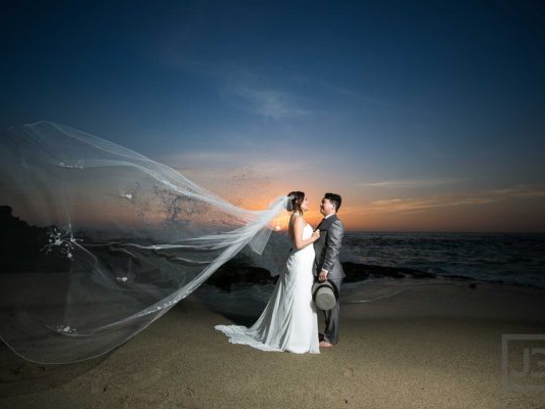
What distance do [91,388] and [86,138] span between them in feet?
9.81

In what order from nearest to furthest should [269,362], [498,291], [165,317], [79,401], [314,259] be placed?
1. [79,401]
2. [269,362]
3. [314,259]
4. [165,317]
5. [498,291]

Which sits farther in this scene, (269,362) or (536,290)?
(536,290)

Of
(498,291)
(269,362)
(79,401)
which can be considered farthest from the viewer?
(498,291)

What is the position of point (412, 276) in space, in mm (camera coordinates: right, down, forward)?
(6363, 3287, 15408)

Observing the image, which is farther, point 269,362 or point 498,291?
point 498,291

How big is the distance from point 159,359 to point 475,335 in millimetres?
5382

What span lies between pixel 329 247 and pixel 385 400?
211cm

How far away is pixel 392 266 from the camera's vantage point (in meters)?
20.2

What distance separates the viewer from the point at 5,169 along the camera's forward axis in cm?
375

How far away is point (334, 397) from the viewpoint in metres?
3.74

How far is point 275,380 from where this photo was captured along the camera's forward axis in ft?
13.4

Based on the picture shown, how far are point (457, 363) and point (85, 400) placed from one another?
474cm

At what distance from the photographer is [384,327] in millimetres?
6543

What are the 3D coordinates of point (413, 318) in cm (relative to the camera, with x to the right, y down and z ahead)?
(301, 244, 724)

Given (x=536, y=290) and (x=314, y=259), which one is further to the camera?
(x=536, y=290)

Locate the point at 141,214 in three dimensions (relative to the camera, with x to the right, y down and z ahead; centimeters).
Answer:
(-177, 13, 455)

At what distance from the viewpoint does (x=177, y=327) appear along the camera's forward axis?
6.16 meters

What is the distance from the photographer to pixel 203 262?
4949 mm

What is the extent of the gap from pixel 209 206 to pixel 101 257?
5.35 ft

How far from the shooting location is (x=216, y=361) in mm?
4622

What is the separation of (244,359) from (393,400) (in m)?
1.98

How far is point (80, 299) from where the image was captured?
4110 mm
